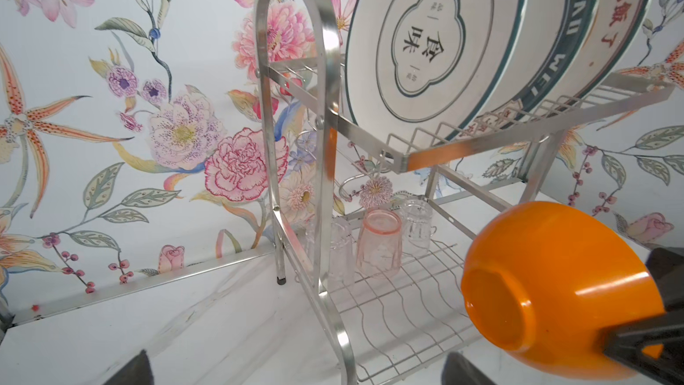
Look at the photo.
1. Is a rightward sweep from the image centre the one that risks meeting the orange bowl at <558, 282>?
yes
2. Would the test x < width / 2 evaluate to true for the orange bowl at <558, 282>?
no
